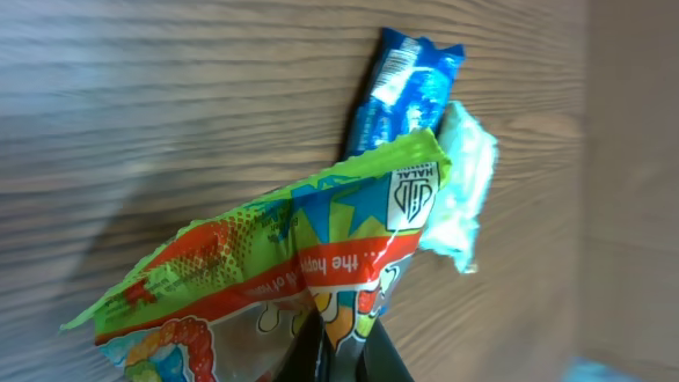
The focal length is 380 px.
Q1. Ranking pixel <461, 212> and pixel <299, 17> by distance from the camera, which comes out farther?
A1. Of the two, pixel <461, 212> and pixel <299, 17>, the farther is pixel <461, 212>.

Q2. How much distance separates the camera from pixel <154, 67>?
A2. From the viewpoint of this photo, pixel <154, 67> is 17.1 centimetres away.

Q3. What's the distance to pixel <347, 264> from the camera position?
A3. Pixel <347, 264> sits 7.7 centimetres from the camera.

Q4. ok so pixel <306, 331> and pixel <520, 332>, which one is further away from the camera in this shot
A4. Of the two, pixel <306, 331> and pixel <520, 332>, the farther is pixel <520, 332>.

Q5. Pixel <461, 212> is how far from pixel <306, 331>?
A5. As the crow flies, pixel <306, 331> to pixel <461, 212> is 22.7 centimetres.

Q6. What's the distance to pixel <386, 114> from the camera position?
A6. The camera is separated from pixel <386, 114> by 23.3 centimetres.

Q7. how far away is pixel <299, 17> from pixel <520, 332>
A7. Measured in 3D, the distance from pixel <520, 332> to pixel <299, 17> is 44.4 centimetres.

